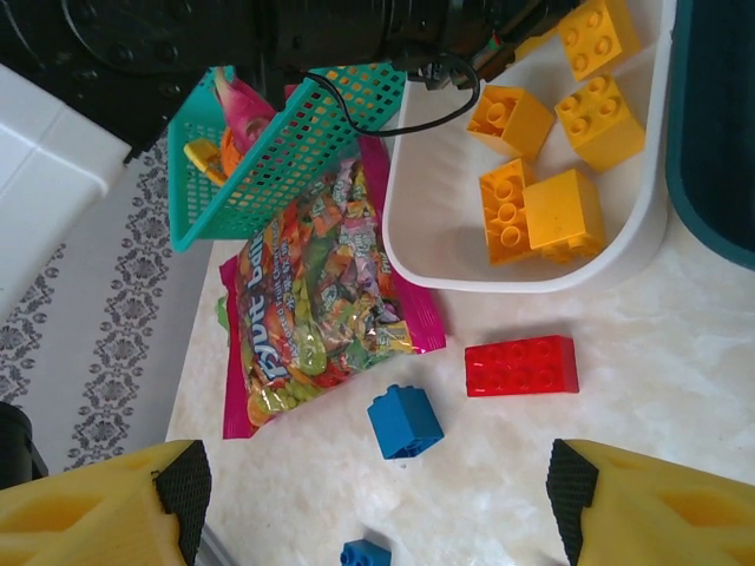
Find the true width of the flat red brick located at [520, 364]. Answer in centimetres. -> It measures about 3.1 cm.
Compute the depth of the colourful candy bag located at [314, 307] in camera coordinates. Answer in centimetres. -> Approximately 37.9 cm.
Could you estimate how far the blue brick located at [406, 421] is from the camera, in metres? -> Somewhere near 0.306 m.
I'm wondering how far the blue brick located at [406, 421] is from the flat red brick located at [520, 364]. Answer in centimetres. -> Around 8.6 cm, point to point.
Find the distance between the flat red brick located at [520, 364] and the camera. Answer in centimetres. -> The depth is 26.9 cm.
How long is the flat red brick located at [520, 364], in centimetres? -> 6.6 cm end to end.
